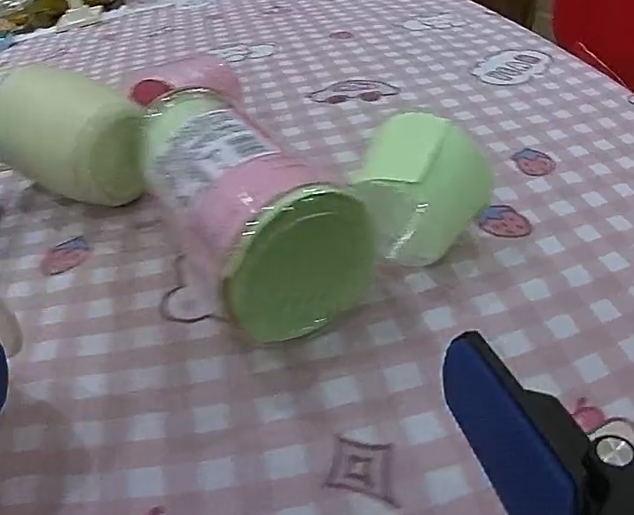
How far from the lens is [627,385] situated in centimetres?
18.7

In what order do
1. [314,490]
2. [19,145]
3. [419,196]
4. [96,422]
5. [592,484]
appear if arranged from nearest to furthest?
[592,484]
[314,490]
[96,422]
[419,196]
[19,145]

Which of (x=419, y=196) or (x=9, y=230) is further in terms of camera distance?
(x=9, y=230)

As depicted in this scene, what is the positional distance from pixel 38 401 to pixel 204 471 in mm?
79

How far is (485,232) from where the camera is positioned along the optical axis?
0.27m

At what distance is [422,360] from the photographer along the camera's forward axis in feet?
0.69

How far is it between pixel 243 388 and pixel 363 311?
6.2cm

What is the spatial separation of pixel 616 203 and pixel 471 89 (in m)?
0.17

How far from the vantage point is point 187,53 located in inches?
21.37

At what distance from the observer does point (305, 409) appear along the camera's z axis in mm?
196

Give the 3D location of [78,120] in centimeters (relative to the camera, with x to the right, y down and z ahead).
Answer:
(-12.8, -7.2, 26.8)

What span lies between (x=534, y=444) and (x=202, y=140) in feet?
0.59

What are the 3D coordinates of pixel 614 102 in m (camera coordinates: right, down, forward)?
(0.237, -0.110, 0.371)

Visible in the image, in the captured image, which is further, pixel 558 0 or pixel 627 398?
pixel 558 0

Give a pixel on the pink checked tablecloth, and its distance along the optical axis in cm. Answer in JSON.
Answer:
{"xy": [315, 493], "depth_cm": 16.9}

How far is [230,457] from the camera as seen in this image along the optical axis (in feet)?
0.59

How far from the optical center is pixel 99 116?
268 mm

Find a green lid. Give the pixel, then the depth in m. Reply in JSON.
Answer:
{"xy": [426, 184], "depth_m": 0.217}

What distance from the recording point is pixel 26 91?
28.7cm
